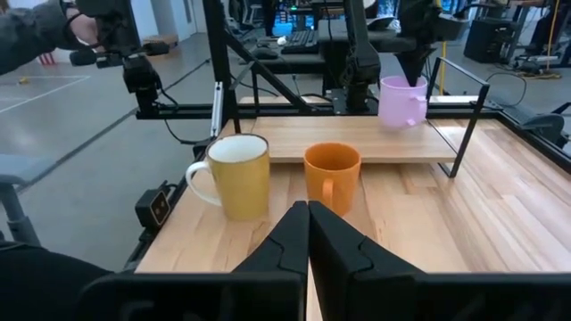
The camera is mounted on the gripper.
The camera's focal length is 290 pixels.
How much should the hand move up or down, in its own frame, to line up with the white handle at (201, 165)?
Down: 0.100 m.

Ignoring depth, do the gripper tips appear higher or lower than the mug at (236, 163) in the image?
Lower.

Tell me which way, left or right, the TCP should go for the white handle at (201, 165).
Left.

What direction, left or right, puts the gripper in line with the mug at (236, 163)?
Left.

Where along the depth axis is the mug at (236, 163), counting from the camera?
About 0.408 m.

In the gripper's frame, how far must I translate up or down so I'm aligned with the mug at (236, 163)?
Down: 0.088 m.

